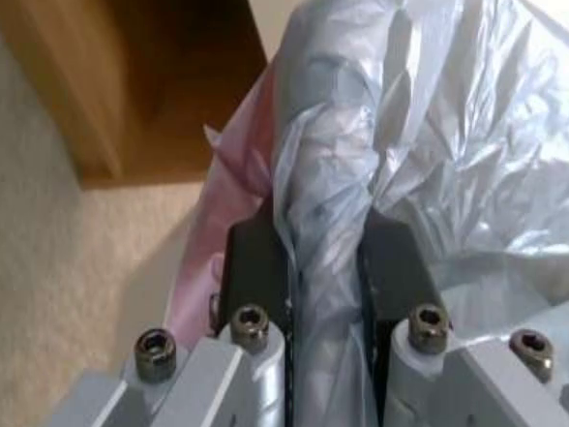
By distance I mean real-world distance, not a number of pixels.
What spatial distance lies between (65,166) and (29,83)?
7.7 cm

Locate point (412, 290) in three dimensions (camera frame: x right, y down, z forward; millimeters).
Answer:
(27, 12, 102)

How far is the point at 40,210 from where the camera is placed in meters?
0.49

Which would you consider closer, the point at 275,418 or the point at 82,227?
the point at 275,418

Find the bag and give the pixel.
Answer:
(322, 176)

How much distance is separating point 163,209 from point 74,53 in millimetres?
260

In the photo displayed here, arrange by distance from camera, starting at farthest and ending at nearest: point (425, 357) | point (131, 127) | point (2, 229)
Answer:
point (131, 127) → point (2, 229) → point (425, 357)

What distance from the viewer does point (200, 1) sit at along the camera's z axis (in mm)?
647

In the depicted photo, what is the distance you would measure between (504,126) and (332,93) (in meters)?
0.07

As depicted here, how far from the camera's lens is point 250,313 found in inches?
3.78

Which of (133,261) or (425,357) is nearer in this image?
(425,357)

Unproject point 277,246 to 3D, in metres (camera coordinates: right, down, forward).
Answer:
(-0.002, 0.006, 0.116)

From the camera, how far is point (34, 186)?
481 millimetres

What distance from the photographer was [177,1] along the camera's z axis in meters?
0.60

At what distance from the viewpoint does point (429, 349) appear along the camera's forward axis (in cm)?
8.9

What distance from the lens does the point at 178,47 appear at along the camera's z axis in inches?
23.71

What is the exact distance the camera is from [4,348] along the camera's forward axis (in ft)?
1.48
